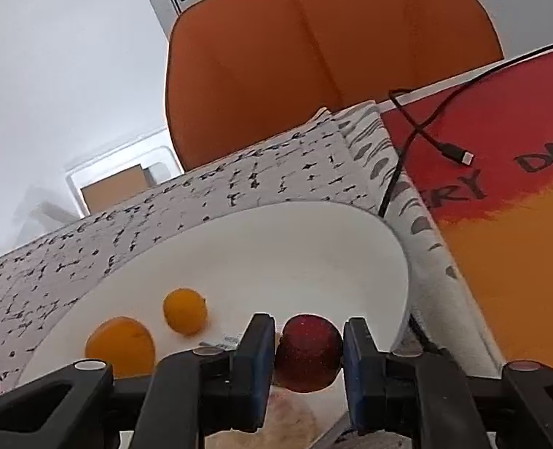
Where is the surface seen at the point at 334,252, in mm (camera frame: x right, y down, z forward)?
(28, 14, 261)

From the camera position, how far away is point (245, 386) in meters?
0.096

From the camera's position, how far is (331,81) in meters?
0.765

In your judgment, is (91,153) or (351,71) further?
(91,153)

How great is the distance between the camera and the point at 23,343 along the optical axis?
36.3 cm

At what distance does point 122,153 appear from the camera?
1749 mm

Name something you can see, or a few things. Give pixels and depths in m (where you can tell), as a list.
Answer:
- dark red fruit (309,348): 0.125 m
- black cable (409,143)

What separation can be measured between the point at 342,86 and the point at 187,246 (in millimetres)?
517

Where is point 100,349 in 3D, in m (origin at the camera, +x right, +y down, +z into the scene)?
(-0.084, 0.060, 0.247)

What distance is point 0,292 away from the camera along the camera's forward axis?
479 mm

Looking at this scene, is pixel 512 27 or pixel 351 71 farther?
pixel 512 27

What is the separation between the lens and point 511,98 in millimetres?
400

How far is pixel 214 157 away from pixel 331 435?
0.578 meters

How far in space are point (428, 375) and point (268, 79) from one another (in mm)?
690

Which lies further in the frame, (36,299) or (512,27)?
(512,27)

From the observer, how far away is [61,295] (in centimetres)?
41.0

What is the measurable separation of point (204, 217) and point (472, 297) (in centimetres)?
24.3

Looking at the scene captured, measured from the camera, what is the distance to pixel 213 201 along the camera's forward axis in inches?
17.17
